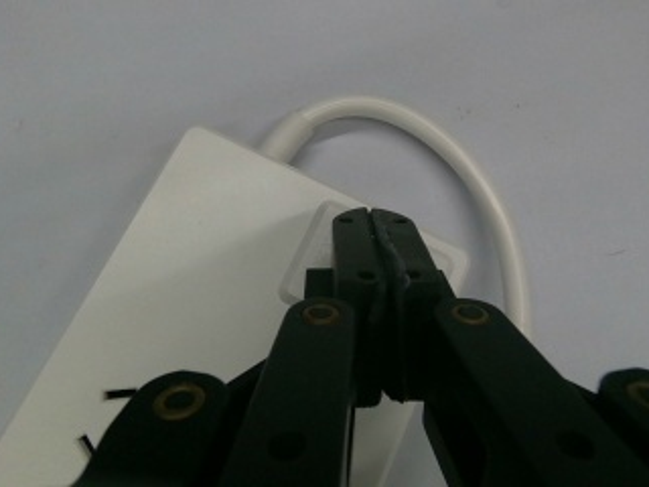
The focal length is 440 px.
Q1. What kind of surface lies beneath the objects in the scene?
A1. The objects rest on a plain, smooth, light grey surface.

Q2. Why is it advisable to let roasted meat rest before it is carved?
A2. Resting allows the juices to redistribute through the meat, so that less liquid is lost when it is carved.

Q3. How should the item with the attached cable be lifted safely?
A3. It should be lifted by its rigid body rather than pulled by the cable, so that the cable joint is not strained.

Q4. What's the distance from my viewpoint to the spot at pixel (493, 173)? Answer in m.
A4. 0.148

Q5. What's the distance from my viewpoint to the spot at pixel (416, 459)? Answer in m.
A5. 0.127

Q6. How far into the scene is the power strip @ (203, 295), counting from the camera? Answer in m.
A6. 0.111

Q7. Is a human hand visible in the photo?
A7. No, there is no human hand visible in the photo.

